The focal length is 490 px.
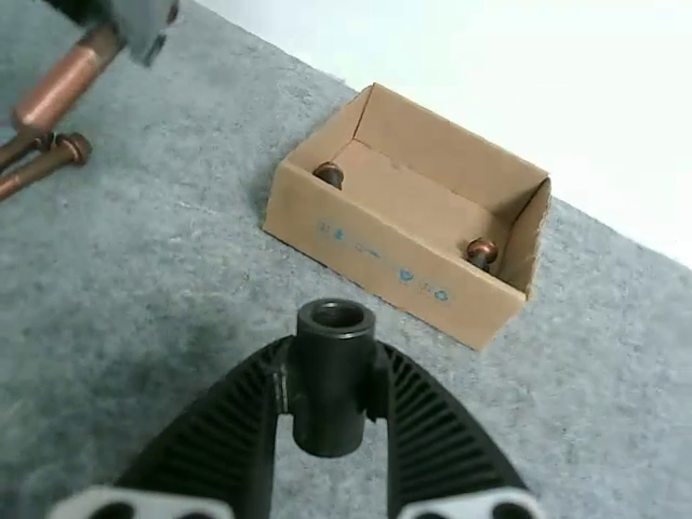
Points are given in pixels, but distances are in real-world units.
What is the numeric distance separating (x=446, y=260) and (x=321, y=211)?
7.2 centimetres

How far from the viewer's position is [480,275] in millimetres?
255

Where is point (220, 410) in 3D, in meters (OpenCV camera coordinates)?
(-0.027, 0.029, 0.095)

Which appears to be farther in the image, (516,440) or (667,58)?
(667,58)

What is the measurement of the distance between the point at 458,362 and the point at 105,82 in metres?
0.31

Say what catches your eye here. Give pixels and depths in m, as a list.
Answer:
- sleeve (333, 373): 0.112 m

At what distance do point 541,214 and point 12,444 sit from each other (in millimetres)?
307

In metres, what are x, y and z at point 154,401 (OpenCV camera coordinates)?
(-0.086, 0.059, 0.204)

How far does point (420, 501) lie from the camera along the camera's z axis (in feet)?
0.26

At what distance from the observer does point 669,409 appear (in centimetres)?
30.5

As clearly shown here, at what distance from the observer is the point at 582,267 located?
15.26 inches

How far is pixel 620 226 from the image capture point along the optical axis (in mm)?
449

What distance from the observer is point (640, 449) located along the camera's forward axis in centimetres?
27.3

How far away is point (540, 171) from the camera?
1.198 feet

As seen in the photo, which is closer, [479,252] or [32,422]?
[32,422]

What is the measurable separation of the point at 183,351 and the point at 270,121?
224mm

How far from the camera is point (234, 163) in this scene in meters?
0.33

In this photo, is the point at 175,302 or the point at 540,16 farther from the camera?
the point at 540,16
